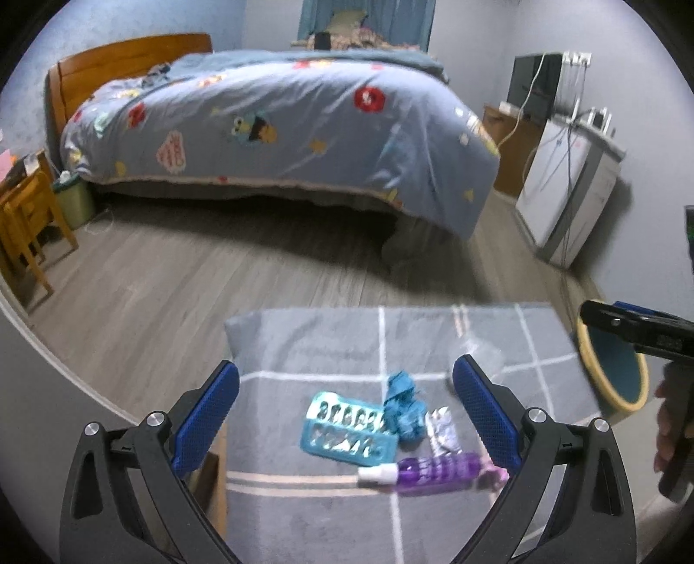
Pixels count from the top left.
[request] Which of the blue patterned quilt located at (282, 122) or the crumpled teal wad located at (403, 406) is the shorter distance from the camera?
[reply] It's the crumpled teal wad.
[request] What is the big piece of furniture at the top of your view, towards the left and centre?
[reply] A bed
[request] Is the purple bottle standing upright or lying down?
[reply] The purple bottle is lying on its side.
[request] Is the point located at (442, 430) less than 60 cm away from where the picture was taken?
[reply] Yes.
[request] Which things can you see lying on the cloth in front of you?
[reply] I can see a blister pack, a crumpled blue wad, a small silvery packet, a purple bottle with a white cap and something clear and crumpled.
